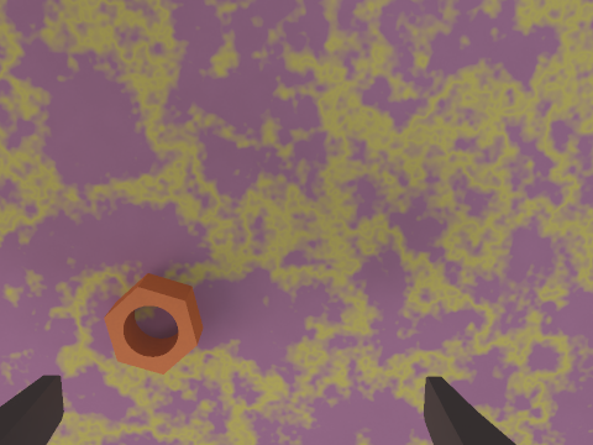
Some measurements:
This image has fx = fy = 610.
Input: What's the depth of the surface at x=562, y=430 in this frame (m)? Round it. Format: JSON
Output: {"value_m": 0.21}
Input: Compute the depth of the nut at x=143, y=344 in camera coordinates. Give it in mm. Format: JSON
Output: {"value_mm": 194}
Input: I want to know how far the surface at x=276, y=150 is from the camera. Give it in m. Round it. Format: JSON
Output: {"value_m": 0.19}
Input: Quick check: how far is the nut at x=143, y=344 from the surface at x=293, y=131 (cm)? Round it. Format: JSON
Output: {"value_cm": 8}
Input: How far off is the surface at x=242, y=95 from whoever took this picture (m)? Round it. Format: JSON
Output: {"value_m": 0.18}
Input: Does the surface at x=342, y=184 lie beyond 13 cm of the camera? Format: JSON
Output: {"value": true}
